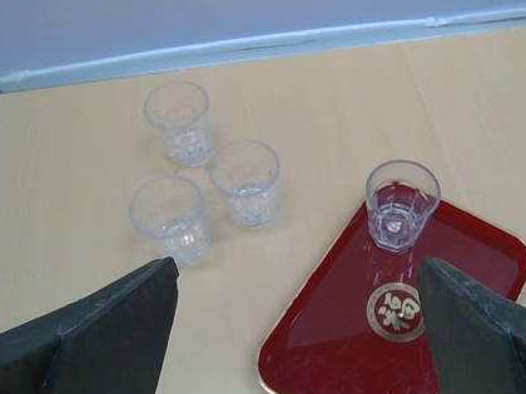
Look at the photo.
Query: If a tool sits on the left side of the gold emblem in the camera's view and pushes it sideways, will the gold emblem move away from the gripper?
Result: yes
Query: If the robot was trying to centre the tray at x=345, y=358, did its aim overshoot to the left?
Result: yes
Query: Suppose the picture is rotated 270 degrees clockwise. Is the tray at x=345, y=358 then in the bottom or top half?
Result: top
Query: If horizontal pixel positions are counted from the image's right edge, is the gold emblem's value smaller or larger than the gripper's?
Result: smaller
